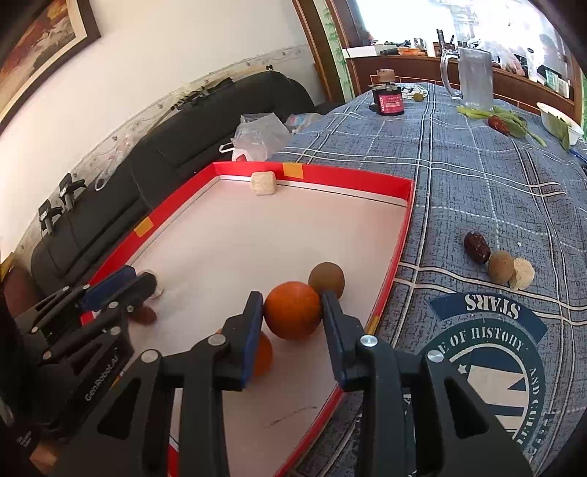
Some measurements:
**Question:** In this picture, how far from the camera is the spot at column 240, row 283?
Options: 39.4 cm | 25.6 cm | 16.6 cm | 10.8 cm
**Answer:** 16.6 cm

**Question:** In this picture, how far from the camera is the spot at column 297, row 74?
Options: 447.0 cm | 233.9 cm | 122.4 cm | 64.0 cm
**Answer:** 122.4 cm

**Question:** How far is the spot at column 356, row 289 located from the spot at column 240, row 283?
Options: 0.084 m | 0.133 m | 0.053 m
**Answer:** 0.084 m

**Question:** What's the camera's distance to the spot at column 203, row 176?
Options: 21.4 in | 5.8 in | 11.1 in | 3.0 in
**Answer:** 11.1 in

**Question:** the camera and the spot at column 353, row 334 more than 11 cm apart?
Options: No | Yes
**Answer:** No

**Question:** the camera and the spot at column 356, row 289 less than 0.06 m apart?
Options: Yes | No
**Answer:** No

